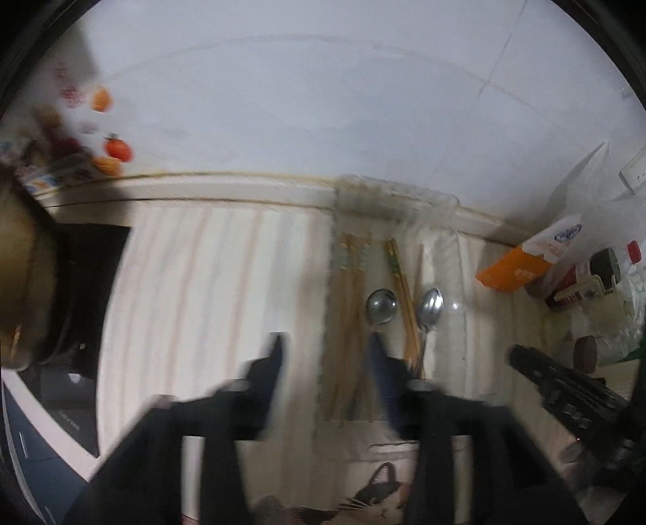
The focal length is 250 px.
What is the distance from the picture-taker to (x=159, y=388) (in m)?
0.238

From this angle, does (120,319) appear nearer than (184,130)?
No

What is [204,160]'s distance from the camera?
27.2cm

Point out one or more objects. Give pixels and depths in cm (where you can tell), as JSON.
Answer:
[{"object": "oval spoon", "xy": [430, 309], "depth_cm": 28.3}, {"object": "round spoon", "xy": [380, 306], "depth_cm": 28.4}, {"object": "brass pot", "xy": [20, 279]}, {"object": "clear plastic tray", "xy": [452, 226]}]

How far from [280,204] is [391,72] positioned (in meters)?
0.231

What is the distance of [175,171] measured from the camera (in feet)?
0.945

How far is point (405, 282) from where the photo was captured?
30.7 centimetres

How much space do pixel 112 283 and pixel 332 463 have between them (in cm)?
39.4

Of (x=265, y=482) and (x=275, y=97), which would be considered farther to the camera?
(x=265, y=482)

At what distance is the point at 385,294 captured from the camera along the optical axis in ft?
0.946

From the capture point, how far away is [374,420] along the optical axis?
0.814 feet

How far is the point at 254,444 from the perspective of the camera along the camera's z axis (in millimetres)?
229

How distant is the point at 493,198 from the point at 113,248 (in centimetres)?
57.4

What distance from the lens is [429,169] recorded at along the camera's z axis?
0.831 feet

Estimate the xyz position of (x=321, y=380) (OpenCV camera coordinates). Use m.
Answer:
(-0.004, 0.121, 0.262)

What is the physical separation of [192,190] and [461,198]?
38.1cm

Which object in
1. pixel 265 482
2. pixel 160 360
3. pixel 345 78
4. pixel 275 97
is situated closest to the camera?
pixel 345 78

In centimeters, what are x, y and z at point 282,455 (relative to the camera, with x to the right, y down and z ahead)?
(-4.9, 21.1, 22.7)
